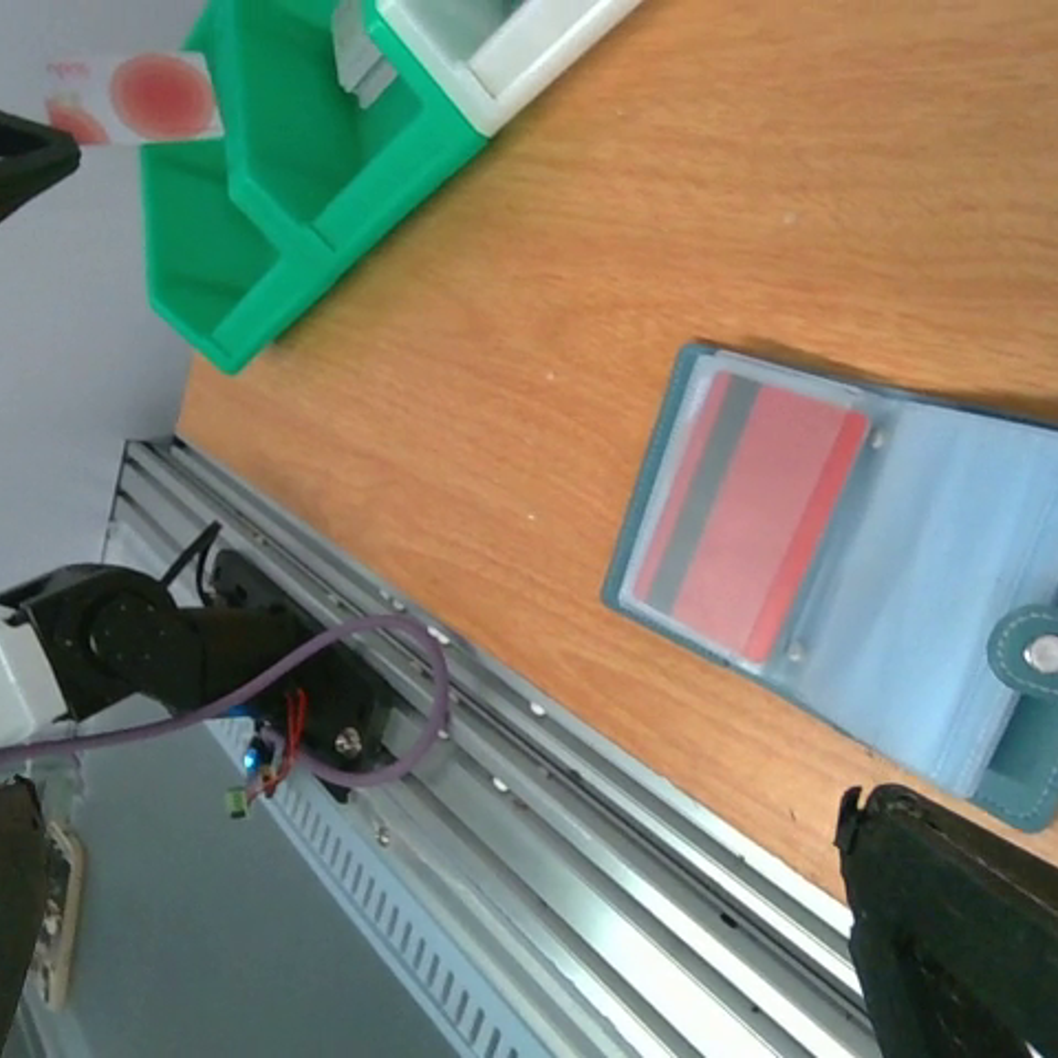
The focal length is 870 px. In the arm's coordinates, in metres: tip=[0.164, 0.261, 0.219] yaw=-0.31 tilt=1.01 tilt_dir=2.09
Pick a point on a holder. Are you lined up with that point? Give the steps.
Holder: pixel (970, 607)
Where the gripper would land, going straight down: (1005, 735)
Error right in the image ≈ -0.005 m
Error up in the image ≈ 0.033 m
Image right, in the arm's axes = (cos(yaw), sin(yaw)) = (cos(-0.31), sin(-0.31)) = (0.952, -0.305)
Image up, in the arm's axes = (-sin(yaw), cos(yaw)) = (0.305, 0.952)
Move = error right × image right + error up × image up = -0.005 × (0.952, -0.305) + 0.033 × (0.305, 0.952) = (0.005, 0.033) m
Goal = tip + move = (0.164, 0.261) + (0.005, 0.033) = (0.169, 0.294) m
Length of the move = √(0.005² + 0.033²) = 0.033 m
Lined up (within 0.02 m)? 0.033 ≥ 0.02, so no
